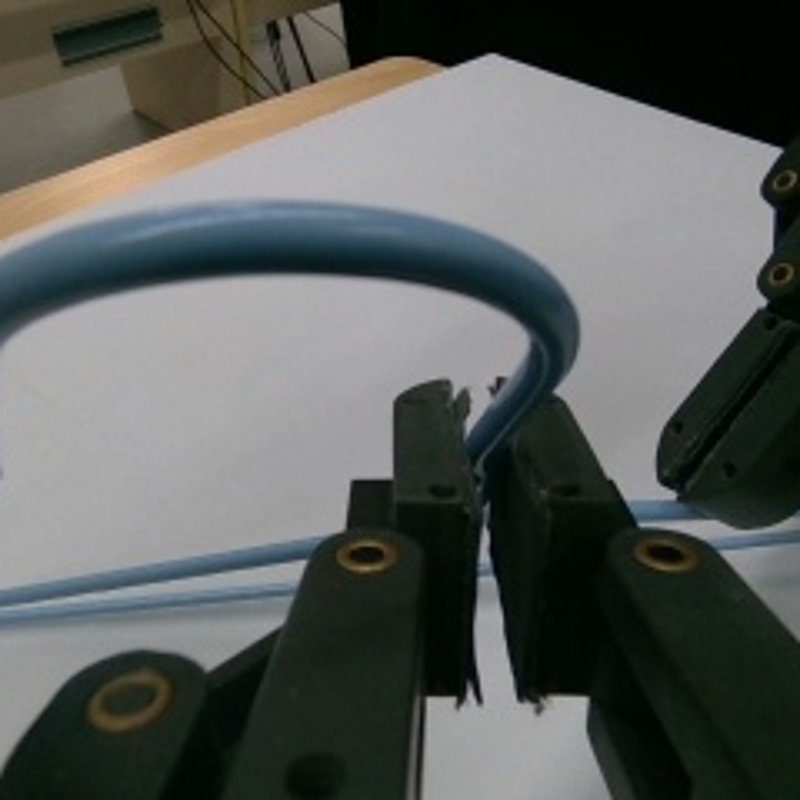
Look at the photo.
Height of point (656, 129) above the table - 0.0 in
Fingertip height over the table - 4.8 in
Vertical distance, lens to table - 8.1 in
